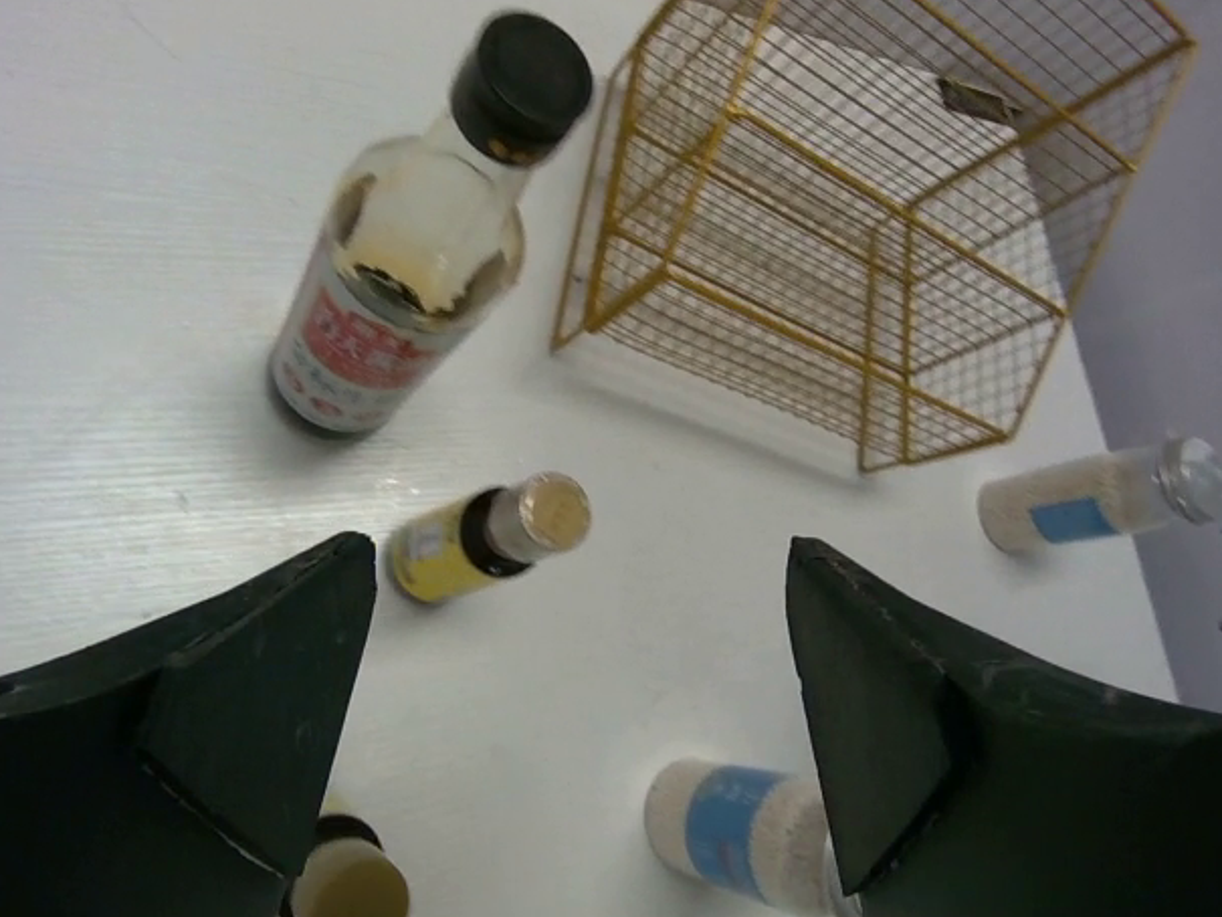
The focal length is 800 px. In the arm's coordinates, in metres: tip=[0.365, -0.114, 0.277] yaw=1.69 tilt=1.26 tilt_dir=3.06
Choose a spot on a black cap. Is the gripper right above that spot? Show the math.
Black cap: pixel (524, 85)
Spot straight below the gripper: (305, 653)
Error right in the picture ≈ -0.011 m (measured parallel to the ground, though from here the point appears right of the landing spot)
Error up in the picture ≈ 0.113 m
Picture right, in the arm's axes = (cos(yaw), sin(yaw)) = (cos(1.69), sin(1.69)) = (-0.119, 0.993)
Picture up, in the arm's axes = (-sin(yaw), cos(yaw)) = (-0.993, -0.119)
Move = error right * picture right + error up * picture up = -0.011 * (-0.119, 0.993) + 0.113 * (-0.993, -0.119) = (-0.111, -0.024) m
Goal = tip + move = (0.365, -0.114) + (-0.111, -0.024) = (0.254, -0.138) m
Length of the move = sqrt((-0.111)^2 + (-0.024)^2) = 0.114 m
Lined up (within 0.02 m)? 0.114 >= 0.02, so no
